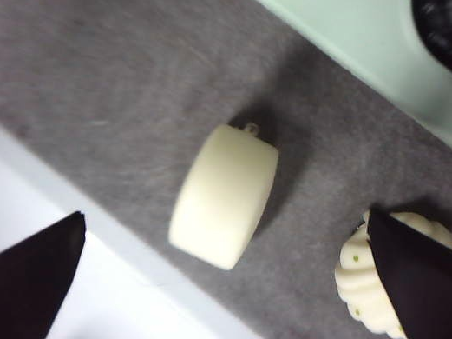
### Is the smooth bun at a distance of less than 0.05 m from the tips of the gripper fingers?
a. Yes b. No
a

